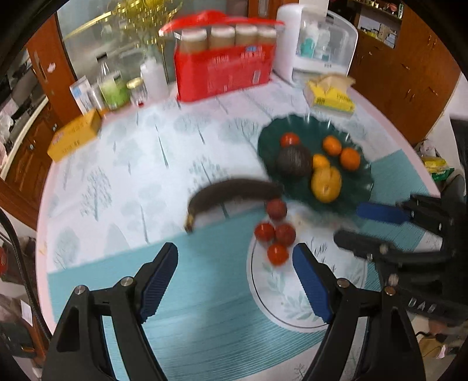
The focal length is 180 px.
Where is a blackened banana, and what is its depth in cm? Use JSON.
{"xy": [216, 193], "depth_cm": 25.1}
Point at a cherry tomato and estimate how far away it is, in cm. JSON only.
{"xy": [277, 253], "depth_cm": 21.7}
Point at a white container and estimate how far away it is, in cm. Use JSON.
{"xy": [153, 76], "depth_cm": 36.1}
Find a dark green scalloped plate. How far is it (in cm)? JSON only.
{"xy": [358, 183], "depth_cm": 28.4}
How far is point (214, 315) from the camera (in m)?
0.197
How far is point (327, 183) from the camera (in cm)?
23.9
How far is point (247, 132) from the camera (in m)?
0.353
